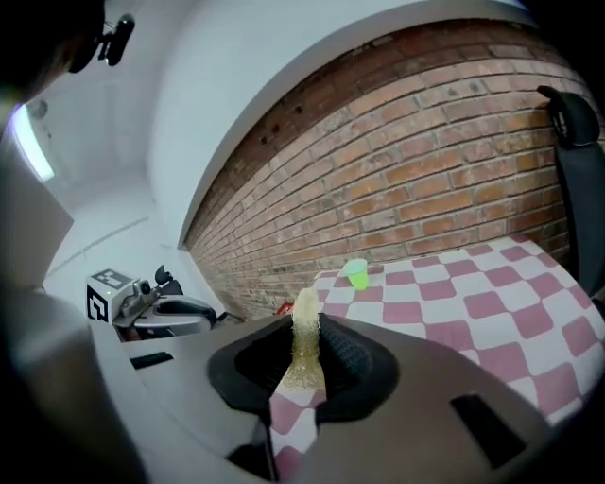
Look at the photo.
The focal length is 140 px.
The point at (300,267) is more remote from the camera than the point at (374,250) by 24.2 cm.
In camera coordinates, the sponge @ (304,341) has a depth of 9.6 cm.
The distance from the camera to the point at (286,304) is 91.6 cm.
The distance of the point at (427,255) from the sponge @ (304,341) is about 51.0 cm.
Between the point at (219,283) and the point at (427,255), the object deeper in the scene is the point at (219,283).
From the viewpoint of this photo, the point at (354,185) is 43.7 cm away.
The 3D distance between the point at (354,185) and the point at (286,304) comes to 81.5 cm.
